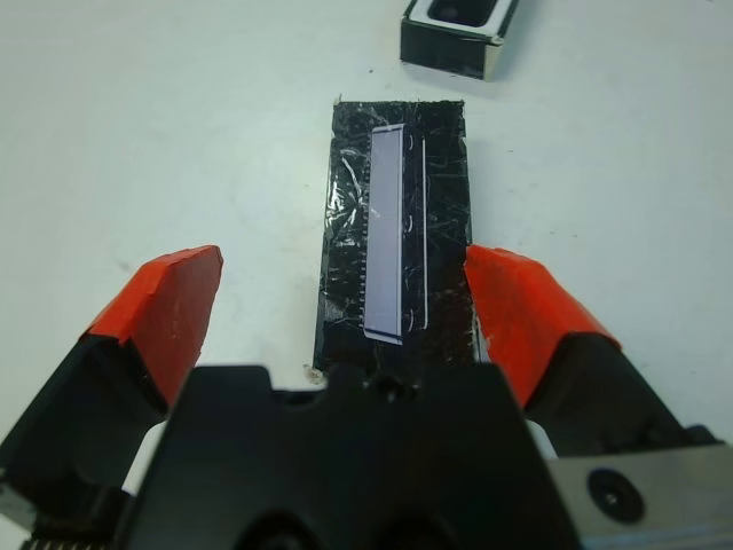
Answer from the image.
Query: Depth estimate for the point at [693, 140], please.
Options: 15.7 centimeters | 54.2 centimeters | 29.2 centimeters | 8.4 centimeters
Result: 15.7 centimeters
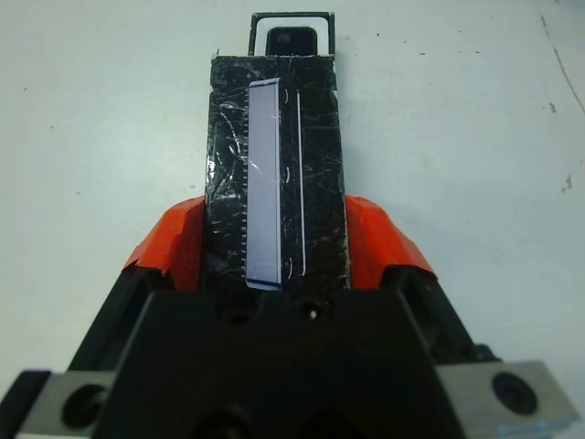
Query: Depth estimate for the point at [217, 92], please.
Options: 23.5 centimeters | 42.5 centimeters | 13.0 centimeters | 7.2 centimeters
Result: 13.0 centimeters
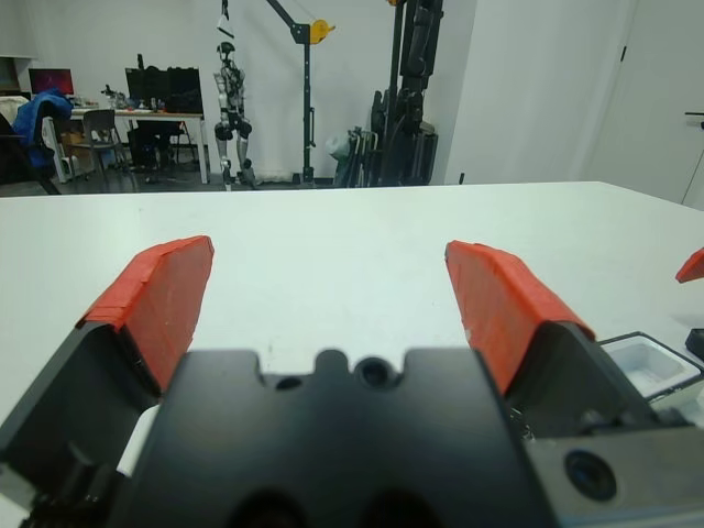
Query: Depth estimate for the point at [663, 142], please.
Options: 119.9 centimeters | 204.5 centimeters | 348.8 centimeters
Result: 204.5 centimeters
